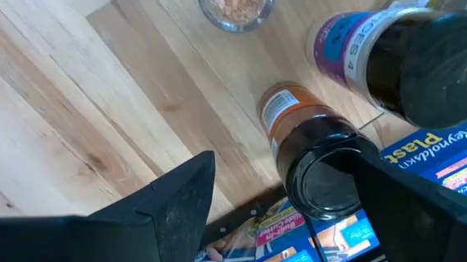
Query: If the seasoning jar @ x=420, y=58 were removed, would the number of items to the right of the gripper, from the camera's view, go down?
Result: yes
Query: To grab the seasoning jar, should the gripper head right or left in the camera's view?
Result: right
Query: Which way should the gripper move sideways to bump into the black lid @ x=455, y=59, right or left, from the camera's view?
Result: right
